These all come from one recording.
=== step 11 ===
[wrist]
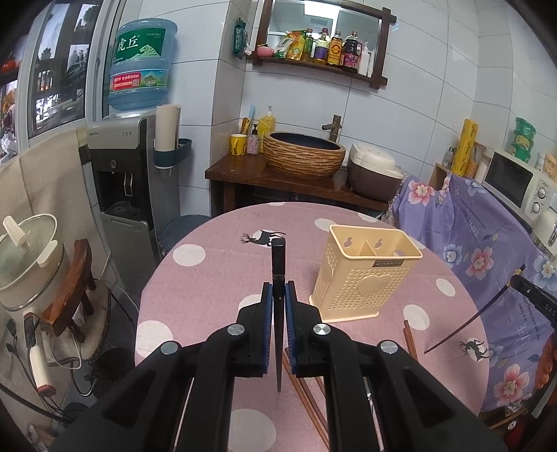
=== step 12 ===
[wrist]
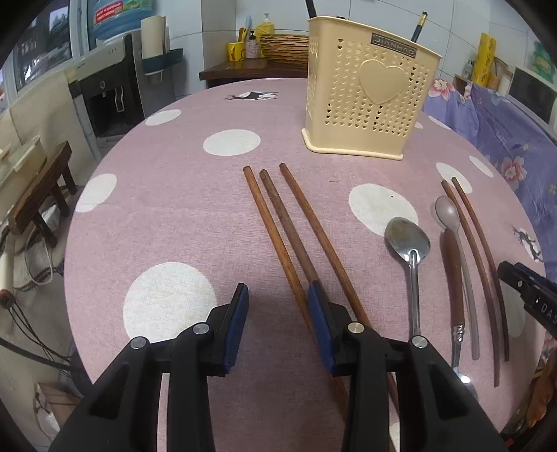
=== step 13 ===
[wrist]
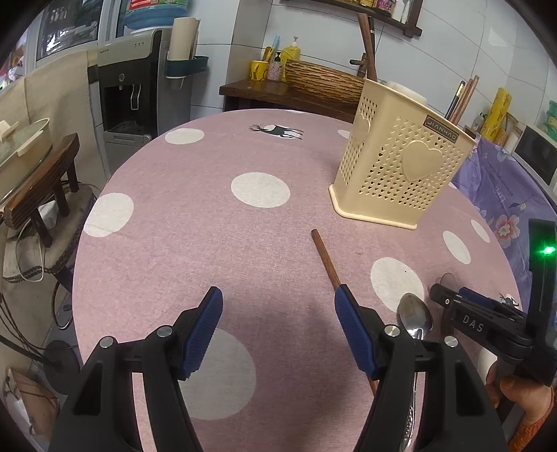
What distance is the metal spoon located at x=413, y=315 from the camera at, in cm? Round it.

about 16 centimeters

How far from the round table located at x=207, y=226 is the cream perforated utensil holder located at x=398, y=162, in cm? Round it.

about 21 centimeters

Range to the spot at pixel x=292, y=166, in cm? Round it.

about 31 centimeters

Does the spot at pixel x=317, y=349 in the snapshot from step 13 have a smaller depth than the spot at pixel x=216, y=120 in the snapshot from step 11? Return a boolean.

true

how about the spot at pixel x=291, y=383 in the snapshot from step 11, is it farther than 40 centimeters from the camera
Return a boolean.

false

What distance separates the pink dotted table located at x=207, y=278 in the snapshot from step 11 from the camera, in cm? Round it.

about 39 centimeters

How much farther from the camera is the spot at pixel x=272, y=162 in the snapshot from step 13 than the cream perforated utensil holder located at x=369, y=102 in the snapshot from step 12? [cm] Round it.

12 centimeters

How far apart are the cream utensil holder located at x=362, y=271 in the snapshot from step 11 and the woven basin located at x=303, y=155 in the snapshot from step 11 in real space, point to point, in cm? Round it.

about 65 centimeters

